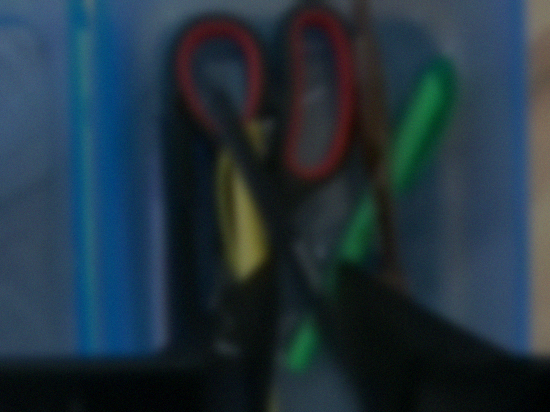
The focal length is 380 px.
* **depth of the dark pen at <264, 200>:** 5.4 inches
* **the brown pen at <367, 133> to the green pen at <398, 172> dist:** 0.8 inches
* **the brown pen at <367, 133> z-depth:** 5.9 inches
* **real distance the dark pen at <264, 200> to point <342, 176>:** 1.6 inches
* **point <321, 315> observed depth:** 6.0 inches
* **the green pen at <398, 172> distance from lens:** 6.1 inches
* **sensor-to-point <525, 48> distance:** 6.7 inches
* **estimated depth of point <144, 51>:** 5.9 inches
